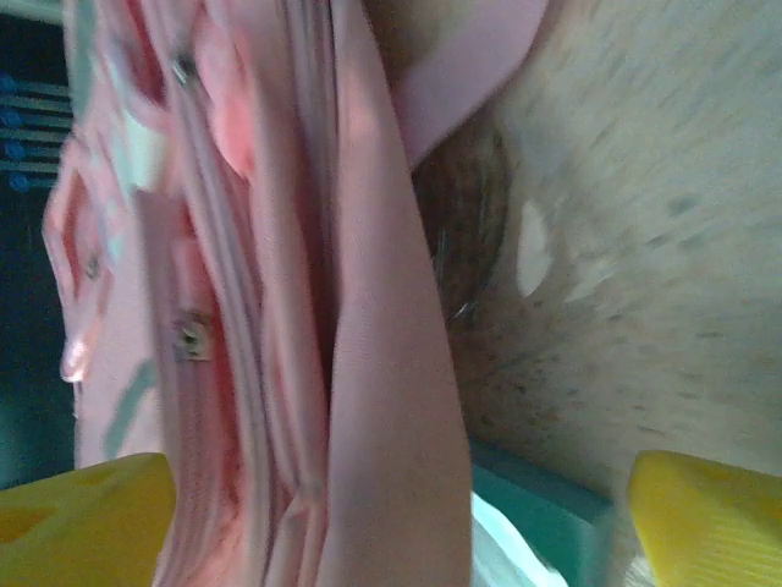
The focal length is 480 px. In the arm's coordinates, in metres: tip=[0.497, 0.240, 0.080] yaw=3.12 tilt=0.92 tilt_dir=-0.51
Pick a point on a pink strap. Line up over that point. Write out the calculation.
Pink strap: at (441, 91)
Going straight down, the gripper lands at: (444, 458)
Gap right in the image ≈ -0.042 m
Gap up in the image ≈ 0.096 m
Image right, in the arm's axes = (cos(yaw), sin(yaw)) = (cos(3.12), sin(3.12)) = (-1.000, 0.022)
Image up, in the arm's axes = (-sin(yaw), cos(yaw)) = (-0.022, -1.000)
Move = gap right × image right + gap up × image up = -0.042 × (-1.000, 0.022) + 0.096 × (-0.022, -1.000) = (0.040, -0.097) m
Goal = tip + move = (0.497, 0.240) + (0.040, -0.097) = (0.537, 0.143) m
Length of the move = √(0.040² + (-0.097)²) = 0.105 m
Lined up to begin with (within 0.02 m)? 0.105 ≥ 0.02, so no
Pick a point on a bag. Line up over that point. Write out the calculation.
Bag: at (164, 251)
Going straight down, the gripper lands at: (444, 458)
Gap right in the image ≈ -0.094 m
Gap up in the image ≈ 0.045 m
Image right, in the arm's axes = (cos(yaw), sin(yaw)) = (cos(3.12), sin(3.12)) = (-1.000, 0.022)
Image up, in the arm's axes = (-sin(yaw), cos(yaw)) = (-0.022, -1.000)
Move = gap right × image right + gap up × image up = -0.094 × (-1.000, 0.022) + 0.045 × (-0.022, -1.000) = (0.093, -0.047) m
Goal = tip + move = (0.497, 0.240) + (0.093, -0.047) = (0.590, 0.193) m
Length of the move = √(0.093² + (-0.047)²) = 0.104 m
Lined up to begin with (within 0.02 m)? 0.104 ≥ 0.02, so no
